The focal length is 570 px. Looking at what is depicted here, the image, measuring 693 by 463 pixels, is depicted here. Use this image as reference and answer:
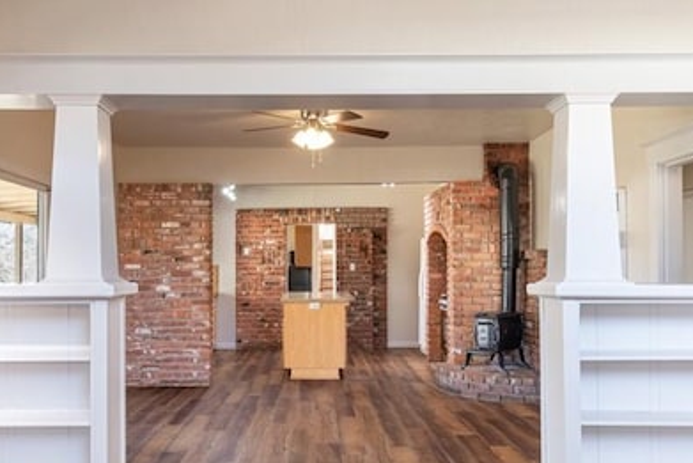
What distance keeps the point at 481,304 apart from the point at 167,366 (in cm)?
372

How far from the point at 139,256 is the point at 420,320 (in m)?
4.87

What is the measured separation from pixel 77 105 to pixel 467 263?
5010 millimetres

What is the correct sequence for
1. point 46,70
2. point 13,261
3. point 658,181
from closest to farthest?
1. point 46,70
2. point 658,181
3. point 13,261

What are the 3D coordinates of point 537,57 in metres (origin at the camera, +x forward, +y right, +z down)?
(2.95, 0.95, -0.86)

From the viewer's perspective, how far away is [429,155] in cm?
666

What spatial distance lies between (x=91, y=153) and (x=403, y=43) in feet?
5.46

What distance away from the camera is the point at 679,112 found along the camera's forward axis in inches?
167

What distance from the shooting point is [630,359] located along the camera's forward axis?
2.89m

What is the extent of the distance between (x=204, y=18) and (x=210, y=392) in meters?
4.21

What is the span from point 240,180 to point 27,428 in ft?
13.4

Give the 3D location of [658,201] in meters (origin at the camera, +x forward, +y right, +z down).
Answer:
(4.59, 2.40, -0.22)

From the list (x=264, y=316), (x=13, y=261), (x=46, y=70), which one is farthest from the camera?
(x=264, y=316)

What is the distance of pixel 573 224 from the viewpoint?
2.93 metres

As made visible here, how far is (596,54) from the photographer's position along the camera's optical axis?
9.72ft

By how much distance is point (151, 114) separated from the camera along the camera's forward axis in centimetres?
501

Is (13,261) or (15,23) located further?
(13,261)

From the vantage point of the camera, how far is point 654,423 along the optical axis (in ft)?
9.42

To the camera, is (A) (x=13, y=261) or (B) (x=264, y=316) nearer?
(A) (x=13, y=261)

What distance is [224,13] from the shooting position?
289 centimetres

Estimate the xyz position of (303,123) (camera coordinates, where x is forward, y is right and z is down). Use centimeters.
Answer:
(482, -37, -90)

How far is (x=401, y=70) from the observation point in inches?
115

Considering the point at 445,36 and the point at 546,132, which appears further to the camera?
the point at 546,132
